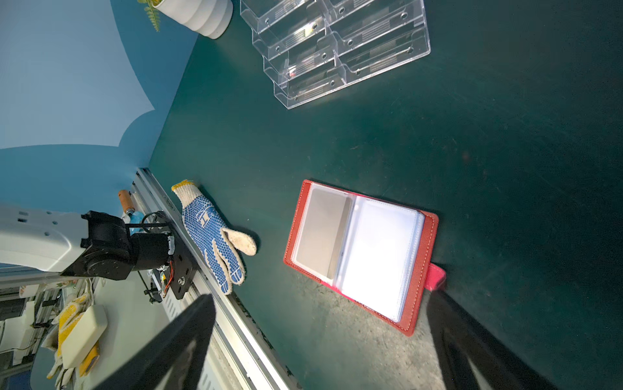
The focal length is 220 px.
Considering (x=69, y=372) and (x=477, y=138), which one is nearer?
(x=477, y=138)

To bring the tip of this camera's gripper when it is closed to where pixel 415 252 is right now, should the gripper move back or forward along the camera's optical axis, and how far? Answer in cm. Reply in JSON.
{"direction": "forward", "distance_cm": 10.7}

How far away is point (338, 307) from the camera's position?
239mm

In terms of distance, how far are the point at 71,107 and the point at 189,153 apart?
275mm

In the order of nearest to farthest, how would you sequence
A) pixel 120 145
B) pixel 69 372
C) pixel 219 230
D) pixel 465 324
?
1. pixel 465 324
2. pixel 219 230
3. pixel 120 145
4. pixel 69 372

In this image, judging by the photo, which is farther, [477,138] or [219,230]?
[219,230]

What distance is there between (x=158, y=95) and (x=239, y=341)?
58.1 centimetres

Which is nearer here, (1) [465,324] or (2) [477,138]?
(1) [465,324]

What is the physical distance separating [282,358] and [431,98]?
323mm

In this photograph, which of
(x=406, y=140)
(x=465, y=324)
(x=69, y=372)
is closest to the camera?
(x=465, y=324)

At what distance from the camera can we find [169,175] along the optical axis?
51.7 centimetres

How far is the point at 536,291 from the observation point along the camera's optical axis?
0.160 meters

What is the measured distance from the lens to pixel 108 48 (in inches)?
18.96

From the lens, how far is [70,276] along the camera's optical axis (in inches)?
12.01

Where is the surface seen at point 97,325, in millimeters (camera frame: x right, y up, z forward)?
(-533, -322, 544)

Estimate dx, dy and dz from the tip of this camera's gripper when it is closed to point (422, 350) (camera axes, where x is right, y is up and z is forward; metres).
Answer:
(0.093, -0.083, 0.097)

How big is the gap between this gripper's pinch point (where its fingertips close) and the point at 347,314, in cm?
16.1

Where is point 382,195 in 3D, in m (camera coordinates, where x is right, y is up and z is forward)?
(0.077, -0.009, 0.234)

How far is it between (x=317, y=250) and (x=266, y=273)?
0.094 meters

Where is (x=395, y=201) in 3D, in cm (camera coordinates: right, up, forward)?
(8.7, -1.4, 22.6)

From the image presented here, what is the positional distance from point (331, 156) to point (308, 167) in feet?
0.122

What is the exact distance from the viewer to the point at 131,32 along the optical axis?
0.496 metres

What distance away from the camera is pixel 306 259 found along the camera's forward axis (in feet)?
0.863

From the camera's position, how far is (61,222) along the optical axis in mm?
302

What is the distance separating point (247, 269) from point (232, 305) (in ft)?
0.193

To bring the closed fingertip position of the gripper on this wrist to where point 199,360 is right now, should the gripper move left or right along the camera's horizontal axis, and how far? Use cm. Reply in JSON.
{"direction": "left", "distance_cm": 5.0}

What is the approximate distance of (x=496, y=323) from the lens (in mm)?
169
